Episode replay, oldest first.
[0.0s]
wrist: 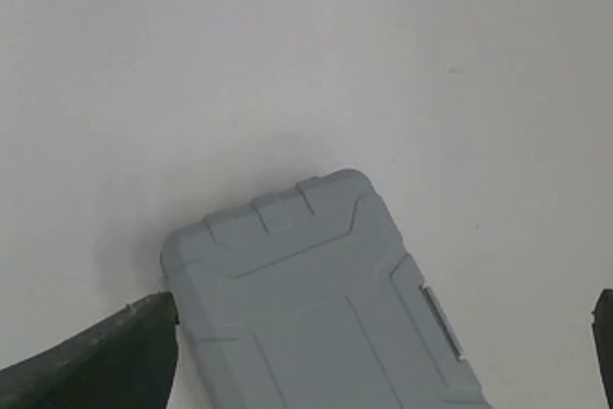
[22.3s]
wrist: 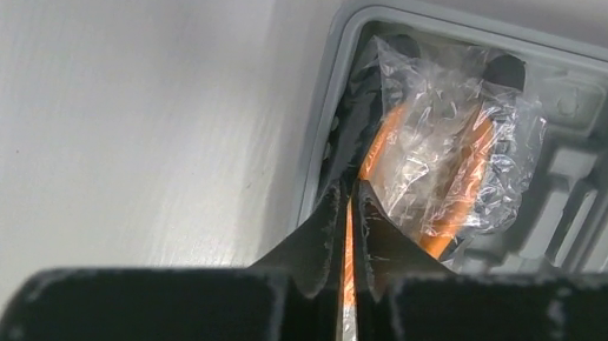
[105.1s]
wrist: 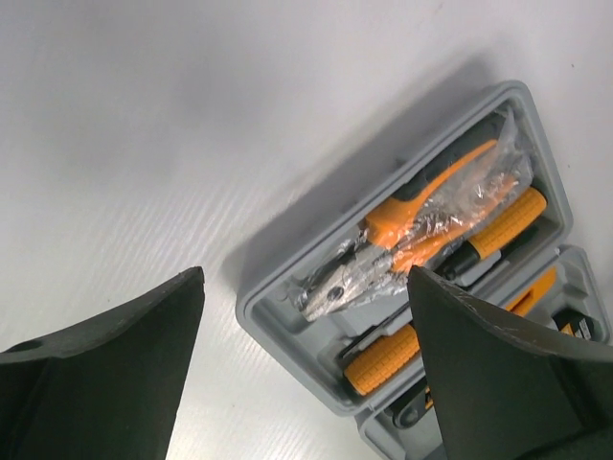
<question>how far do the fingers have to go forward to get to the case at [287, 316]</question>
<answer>2.0 centimeters from the fingertips.</answer>
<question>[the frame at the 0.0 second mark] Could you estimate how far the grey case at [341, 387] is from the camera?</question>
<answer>Its depth is about 34.1 centimeters.</answer>
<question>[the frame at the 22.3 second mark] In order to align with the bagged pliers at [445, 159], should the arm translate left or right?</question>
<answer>The answer is right.</answer>
